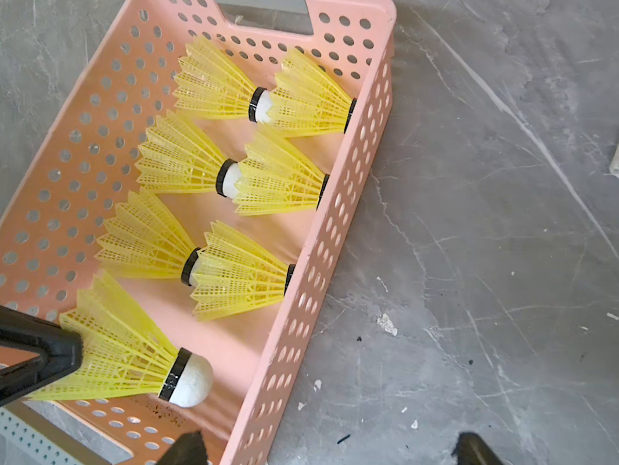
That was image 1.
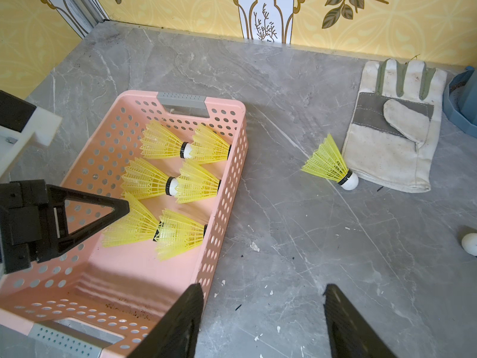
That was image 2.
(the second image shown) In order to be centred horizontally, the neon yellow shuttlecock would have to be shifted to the left.
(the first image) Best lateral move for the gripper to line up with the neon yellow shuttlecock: left.
